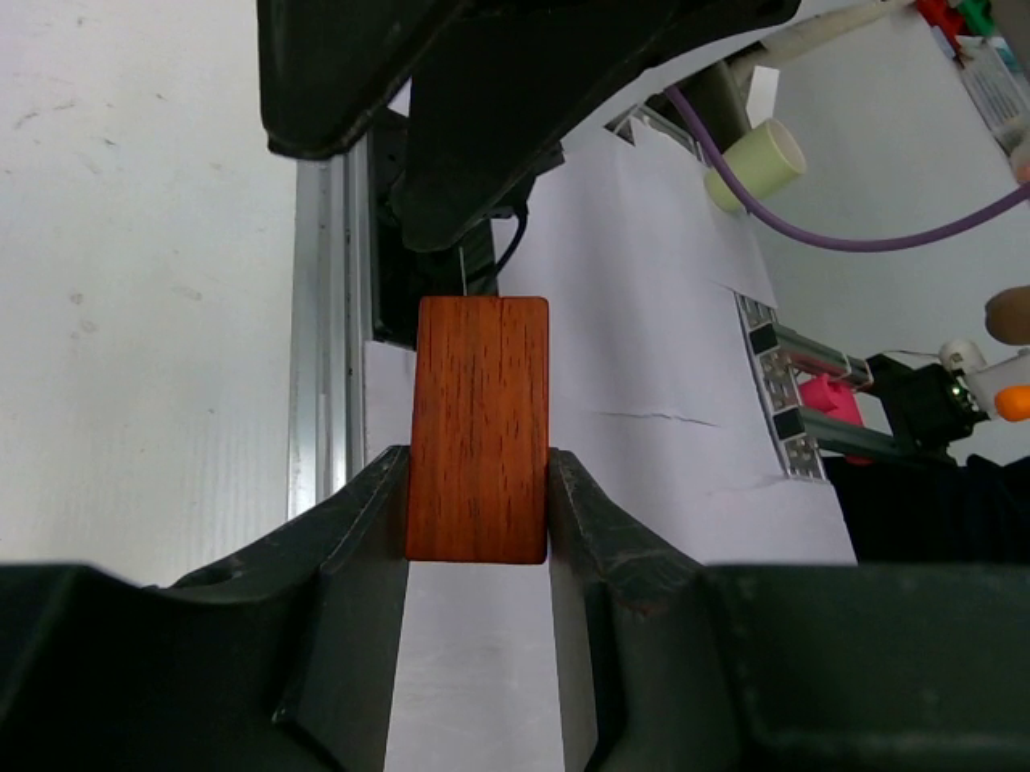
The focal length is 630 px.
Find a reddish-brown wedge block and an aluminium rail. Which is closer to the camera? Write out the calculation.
Reddish-brown wedge block: pixel (478, 425), depth ≈ 13.7 cm
Aluminium rail: pixel (330, 322), depth ≈ 39.0 cm
Comparison: 13.7 < 39.0
Answer: reddish-brown wedge block
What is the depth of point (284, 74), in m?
0.097
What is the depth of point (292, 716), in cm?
6.6
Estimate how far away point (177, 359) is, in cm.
32.2
